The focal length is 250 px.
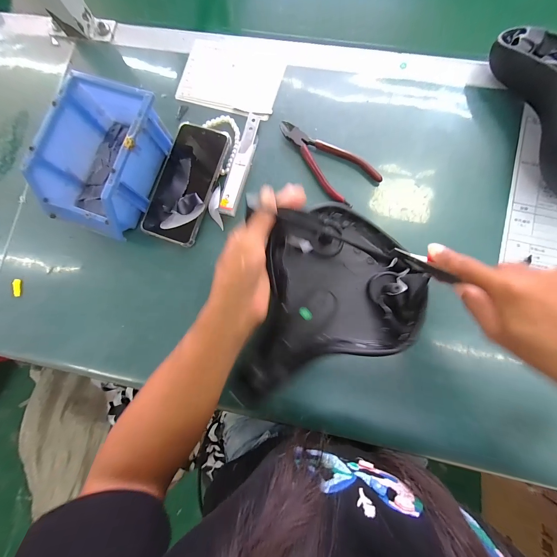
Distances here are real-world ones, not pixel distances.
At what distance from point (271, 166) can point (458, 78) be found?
0.297m

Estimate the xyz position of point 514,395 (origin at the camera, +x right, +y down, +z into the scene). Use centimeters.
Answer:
(27.2, 13.5, 29.4)

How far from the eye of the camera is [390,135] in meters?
0.361

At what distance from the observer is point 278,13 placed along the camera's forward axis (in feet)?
2.602

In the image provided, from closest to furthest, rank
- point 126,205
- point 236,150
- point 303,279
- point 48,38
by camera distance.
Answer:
point 303,279, point 126,205, point 236,150, point 48,38

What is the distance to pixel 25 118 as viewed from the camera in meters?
0.426

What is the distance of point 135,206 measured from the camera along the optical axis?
34.4 centimetres

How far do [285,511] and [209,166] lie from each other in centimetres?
36.8

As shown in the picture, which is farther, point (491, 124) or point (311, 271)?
point (491, 124)

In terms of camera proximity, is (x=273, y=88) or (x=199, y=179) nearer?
(x=199, y=179)

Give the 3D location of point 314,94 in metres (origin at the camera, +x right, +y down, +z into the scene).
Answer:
(0.054, -0.273, 0.378)

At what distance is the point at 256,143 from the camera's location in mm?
364

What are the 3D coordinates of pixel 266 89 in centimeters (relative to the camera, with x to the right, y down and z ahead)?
(-1.8, -28.5, 38.5)

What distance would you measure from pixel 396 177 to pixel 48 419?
102.1 centimetres

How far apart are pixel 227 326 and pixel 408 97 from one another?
407 mm

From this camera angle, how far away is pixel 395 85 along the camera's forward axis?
1.245 feet

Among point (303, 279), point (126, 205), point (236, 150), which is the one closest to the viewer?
point (303, 279)

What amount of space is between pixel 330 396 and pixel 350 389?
36 millimetres

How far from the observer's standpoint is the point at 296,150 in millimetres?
361

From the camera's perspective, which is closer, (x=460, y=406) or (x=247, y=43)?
(x=460, y=406)

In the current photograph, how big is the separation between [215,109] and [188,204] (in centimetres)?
16.1

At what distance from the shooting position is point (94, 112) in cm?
35.9

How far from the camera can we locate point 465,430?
1.065ft
